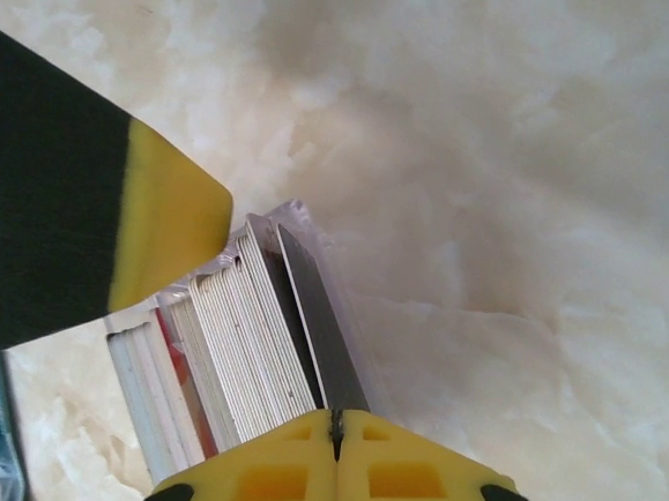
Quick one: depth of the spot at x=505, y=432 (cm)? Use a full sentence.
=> By my estimate, the spot at x=505, y=432 is 16.4 cm from the camera.
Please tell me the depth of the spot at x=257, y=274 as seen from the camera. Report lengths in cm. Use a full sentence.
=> Looking through the camera, the spot at x=257, y=274 is about 12.4 cm away.
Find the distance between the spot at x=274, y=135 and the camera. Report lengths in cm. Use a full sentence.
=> The spot at x=274, y=135 has a depth from the camera of 19.6 cm.
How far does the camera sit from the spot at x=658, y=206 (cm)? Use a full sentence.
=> Relative to the camera, the spot at x=658, y=206 sits at a depth of 14.7 cm.
